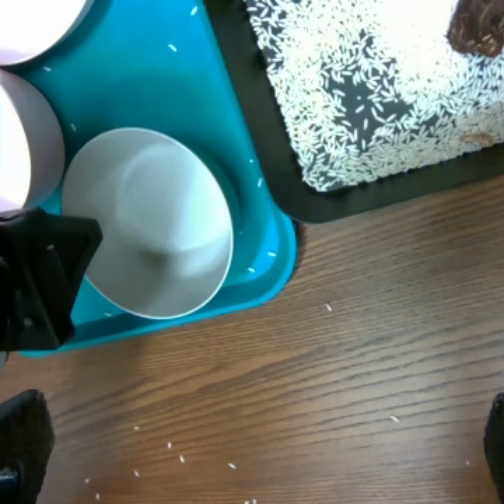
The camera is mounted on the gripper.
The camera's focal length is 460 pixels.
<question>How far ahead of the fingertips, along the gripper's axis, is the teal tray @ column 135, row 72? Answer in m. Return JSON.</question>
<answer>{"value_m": 0.245}</answer>
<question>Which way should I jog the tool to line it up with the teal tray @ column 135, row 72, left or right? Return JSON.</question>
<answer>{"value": "left"}</answer>
